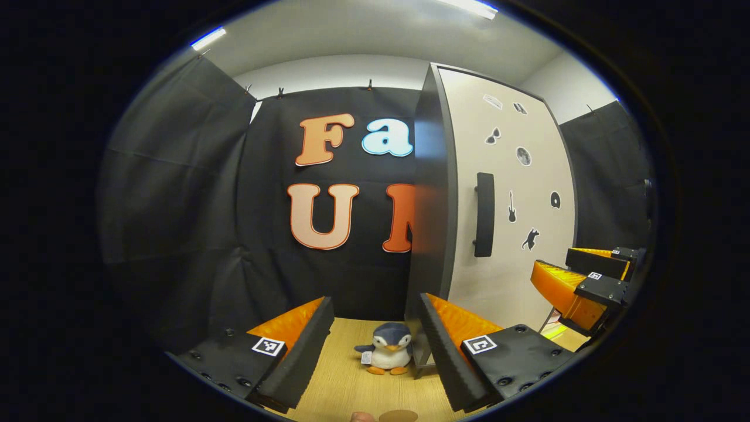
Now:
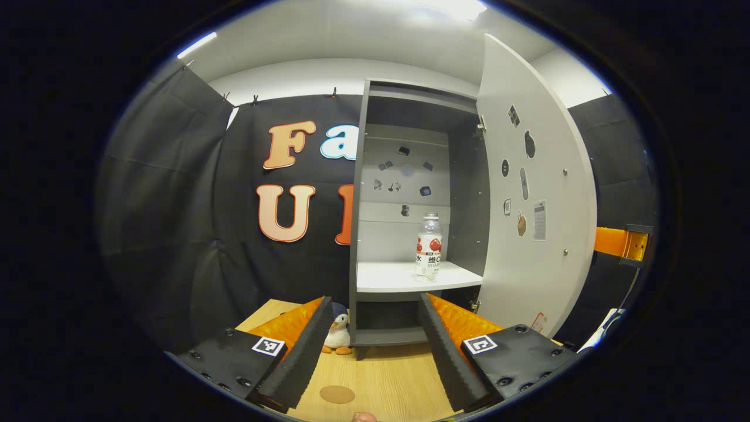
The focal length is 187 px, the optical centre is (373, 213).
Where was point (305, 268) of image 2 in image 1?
[346, 279]
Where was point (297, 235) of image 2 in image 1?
[337, 241]
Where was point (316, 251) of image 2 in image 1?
[359, 260]
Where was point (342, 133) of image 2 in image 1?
[385, 127]
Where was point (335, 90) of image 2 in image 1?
[370, 82]
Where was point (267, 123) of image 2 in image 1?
[297, 116]
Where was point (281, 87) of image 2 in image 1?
[309, 80]
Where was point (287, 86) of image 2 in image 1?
[316, 79]
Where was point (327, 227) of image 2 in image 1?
[373, 233]
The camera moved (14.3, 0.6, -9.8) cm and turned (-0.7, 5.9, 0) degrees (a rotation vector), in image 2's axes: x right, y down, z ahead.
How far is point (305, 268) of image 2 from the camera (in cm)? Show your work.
Same point in image 1: (346, 279)
Lens distortion: too large to triangulate
Depth by eye ≈ 84.9 cm
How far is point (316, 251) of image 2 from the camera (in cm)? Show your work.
Same point in image 1: (359, 260)
Lens distortion: too large to triangulate
Depth by eye ≈ 85.3 cm
